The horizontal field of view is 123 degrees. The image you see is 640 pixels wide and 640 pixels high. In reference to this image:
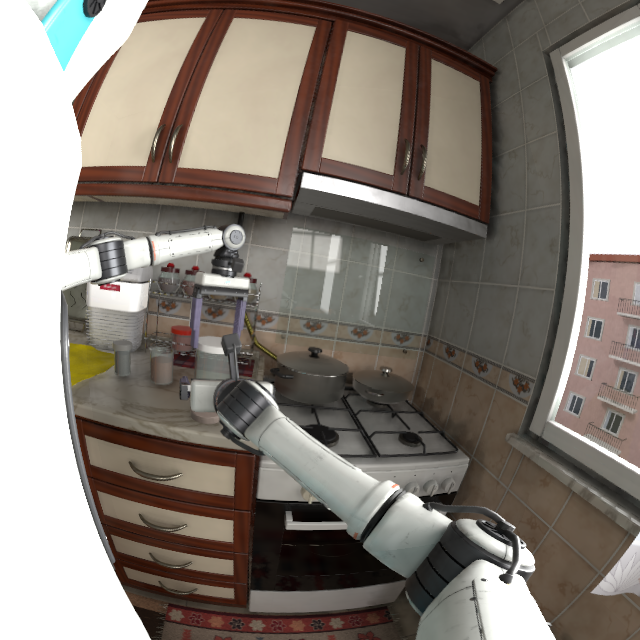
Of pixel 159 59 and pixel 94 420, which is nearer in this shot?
pixel 94 420

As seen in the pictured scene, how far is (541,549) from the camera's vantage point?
45.1cm

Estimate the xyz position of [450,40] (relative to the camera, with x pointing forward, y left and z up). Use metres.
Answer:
(0.919, -0.655, 1.402)

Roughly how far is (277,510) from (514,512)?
0.667m

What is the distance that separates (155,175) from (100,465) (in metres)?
0.817

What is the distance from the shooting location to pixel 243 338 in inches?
45.83

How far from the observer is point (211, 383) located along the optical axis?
1.374ft

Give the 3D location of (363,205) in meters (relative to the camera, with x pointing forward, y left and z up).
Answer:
(0.851, -0.132, 0.347)

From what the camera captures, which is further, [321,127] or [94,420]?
[321,127]

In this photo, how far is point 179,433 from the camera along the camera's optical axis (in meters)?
0.546

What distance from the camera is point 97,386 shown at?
0.608 m

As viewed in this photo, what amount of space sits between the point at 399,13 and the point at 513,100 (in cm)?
71.8

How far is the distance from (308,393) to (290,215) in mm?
678

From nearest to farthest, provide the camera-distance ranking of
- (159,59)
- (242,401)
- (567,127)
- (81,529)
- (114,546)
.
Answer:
(81,529) → (242,401) → (567,127) → (114,546) → (159,59)

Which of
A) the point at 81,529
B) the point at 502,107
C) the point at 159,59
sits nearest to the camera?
the point at 81,529

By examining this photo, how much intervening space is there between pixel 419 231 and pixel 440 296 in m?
0.336

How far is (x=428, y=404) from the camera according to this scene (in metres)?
1.190

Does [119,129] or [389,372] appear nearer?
[119,129]

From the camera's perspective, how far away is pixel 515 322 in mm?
773

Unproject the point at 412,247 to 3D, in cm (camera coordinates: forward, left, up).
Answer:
(122.0, -40.0, 31.3)

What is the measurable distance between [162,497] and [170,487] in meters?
0.054

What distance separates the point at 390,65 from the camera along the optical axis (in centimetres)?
74.3

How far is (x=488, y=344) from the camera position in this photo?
88.6 centimetres
